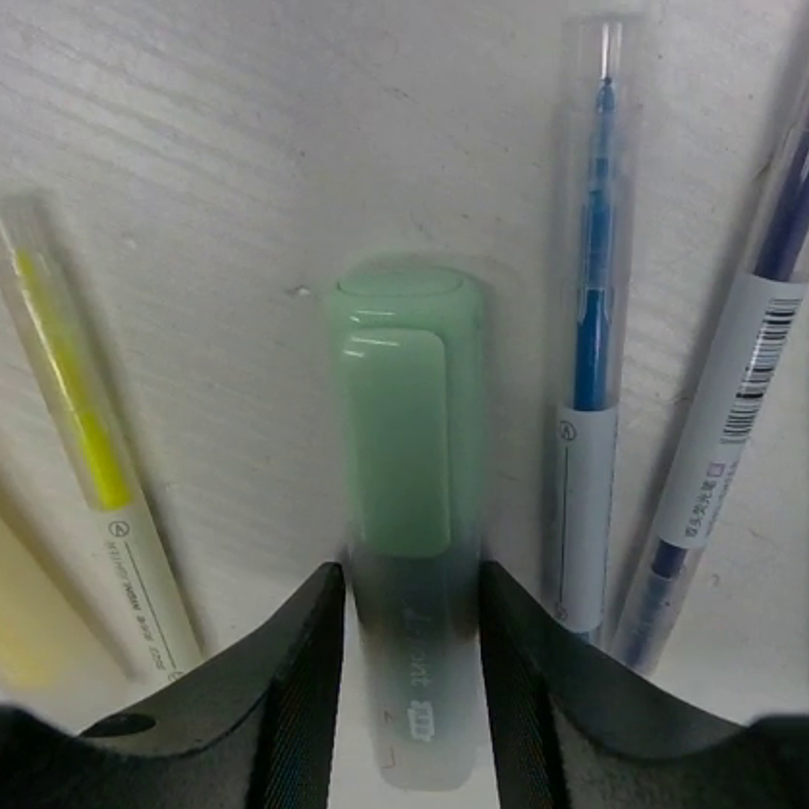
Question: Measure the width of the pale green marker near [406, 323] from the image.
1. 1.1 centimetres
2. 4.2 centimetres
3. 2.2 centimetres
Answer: 3

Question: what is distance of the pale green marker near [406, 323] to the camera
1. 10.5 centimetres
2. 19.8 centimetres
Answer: 1

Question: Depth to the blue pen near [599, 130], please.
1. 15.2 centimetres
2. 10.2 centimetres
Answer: 2

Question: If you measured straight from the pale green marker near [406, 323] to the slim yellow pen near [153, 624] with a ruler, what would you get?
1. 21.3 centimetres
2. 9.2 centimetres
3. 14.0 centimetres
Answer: 2

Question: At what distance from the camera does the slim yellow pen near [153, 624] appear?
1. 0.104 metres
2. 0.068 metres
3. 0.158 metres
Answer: 3

